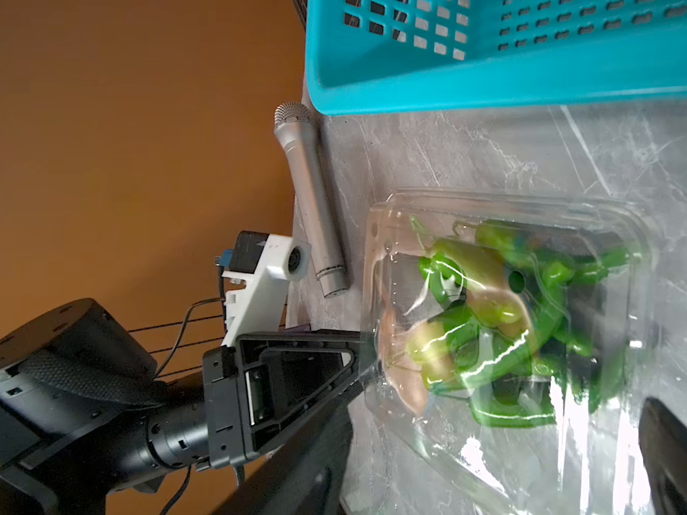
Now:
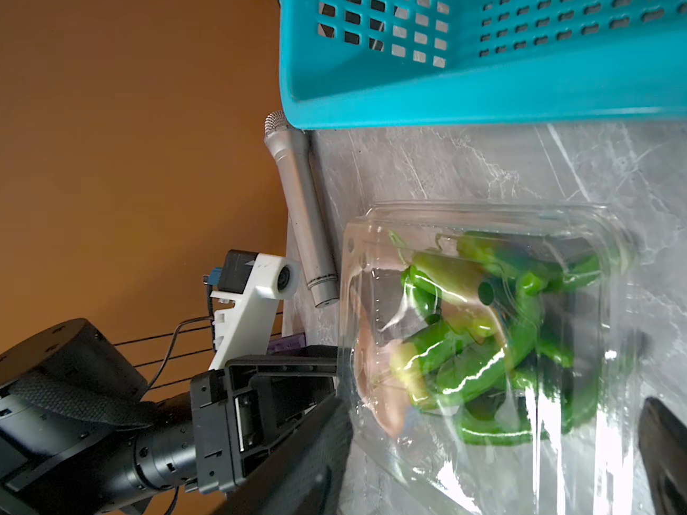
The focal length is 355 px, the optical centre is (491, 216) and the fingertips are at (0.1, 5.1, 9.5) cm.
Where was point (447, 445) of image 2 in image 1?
[468, 424]
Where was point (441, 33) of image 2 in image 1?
[462, 26]
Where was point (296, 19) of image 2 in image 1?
[323, 7]
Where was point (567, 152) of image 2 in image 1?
[586, 144]
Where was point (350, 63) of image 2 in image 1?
[374, 52]
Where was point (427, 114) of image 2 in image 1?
[451, 99]
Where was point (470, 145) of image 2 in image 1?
[487, 137]
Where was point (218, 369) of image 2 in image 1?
[230, 346]
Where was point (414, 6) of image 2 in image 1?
out of view
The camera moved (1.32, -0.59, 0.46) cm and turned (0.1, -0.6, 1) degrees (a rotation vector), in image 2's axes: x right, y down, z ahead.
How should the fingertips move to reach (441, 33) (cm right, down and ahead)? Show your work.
Same point in image 1: (462, 26)
Lens distortion: small
Without the rotation = (462, 26) rotated by (-0.1, 0.6, -1) degrees = (462, 27)
Disparity in x = 462 - 441 = 21 px
Pixels from centre = 462 - 491 = -29 px
Depth = (focal length * move right - pixels from centre * move ahead) / disparity = (355 * 1.32 - (-29) * 0.46) / 21 = (468.6 - (-13.34)) / 21 = 481.94 / 21 = 22.9 cm
Right of the camera ≈ -3.2 cm
Down from the camera ≈ -11.0 cm
Offset = (right, down, depth) - fingertips = (-3.2, -11.0, 22.9) - (0.1, 5.1, 9.5) = (-3.3, -16.1, 13.4) cm
Between the fingers? no
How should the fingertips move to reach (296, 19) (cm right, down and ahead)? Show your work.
Same point in image 1: (323, 7)
Lens distortion: small
Without the rotation = (323, 7) rotated by (-0.1, 0.6, -1) degrees = (324, 12)
Disparity in x = 324 - 296 = 28 px
Pixels from centre = 324 - 491 = -167 px
Depth = (focal length * move right - pixels from centre * move ahead) / disparity = (355 * 1.32 - (-167) * 0.46) / 28 = (468.6 - (-76.82)) / 28 = 545.42 / 28 = 19.5 cm
Right of the camera ≈ -10.7 cm
Down from the camera ≈ -10.1 cm
Offset = (right, down, depth) - fingertips = (-10.7, -10.1, 19.5) - (0.1, 5.1, 9.5) = (-10.8, -15.2, 10.0) cm
Between the fingers? no
